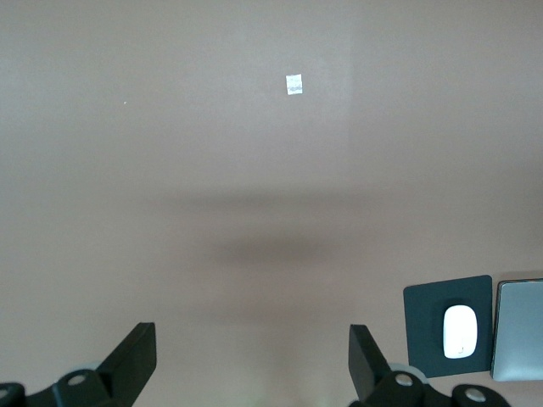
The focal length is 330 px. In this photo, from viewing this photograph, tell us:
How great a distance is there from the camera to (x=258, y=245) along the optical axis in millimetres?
593

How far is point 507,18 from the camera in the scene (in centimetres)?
49.8

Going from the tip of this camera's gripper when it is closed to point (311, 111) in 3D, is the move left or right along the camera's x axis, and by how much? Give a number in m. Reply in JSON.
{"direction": "right", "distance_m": 0.072}

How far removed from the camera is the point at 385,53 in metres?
0.51

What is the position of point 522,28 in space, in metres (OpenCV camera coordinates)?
(0.380, -0.274, 0.501)

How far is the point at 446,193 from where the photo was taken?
1.851ft

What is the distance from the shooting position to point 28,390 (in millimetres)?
674

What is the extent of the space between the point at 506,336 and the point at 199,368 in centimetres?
59.6

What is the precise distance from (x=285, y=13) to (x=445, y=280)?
0.53 metres

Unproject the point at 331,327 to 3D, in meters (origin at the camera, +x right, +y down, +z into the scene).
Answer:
(0.109, 0.231, 0.628)

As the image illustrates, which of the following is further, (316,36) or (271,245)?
(271,245)

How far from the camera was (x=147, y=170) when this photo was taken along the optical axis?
56.5cm

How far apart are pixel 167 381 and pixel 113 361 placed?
645mm

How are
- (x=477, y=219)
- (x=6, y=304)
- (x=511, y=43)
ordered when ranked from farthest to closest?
1. (x=6, y=304)
2. (x=477, y=219)
3. (x=511, y=43)

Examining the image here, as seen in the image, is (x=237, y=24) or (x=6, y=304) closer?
(x=237, y=24)

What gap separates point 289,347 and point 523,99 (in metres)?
0.59

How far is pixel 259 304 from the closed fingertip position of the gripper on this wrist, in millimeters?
472

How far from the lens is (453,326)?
1.994 feet

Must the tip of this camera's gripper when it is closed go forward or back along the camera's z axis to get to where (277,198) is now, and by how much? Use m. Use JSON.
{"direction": "forward", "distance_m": 0.408}

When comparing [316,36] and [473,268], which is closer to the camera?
[316,36]

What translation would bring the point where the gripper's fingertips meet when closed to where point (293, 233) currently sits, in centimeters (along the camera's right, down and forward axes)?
(4.6, -1.5, 42.2)

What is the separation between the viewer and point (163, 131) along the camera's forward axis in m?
0.55

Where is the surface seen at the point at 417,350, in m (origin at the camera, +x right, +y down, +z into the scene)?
(0.278, 0.279, 0.634)

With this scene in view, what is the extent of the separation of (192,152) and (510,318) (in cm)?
65.5

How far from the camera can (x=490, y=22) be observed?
500 mm

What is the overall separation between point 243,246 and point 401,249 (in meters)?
0.28

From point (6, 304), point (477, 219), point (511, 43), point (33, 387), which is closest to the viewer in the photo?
point (511, 43)
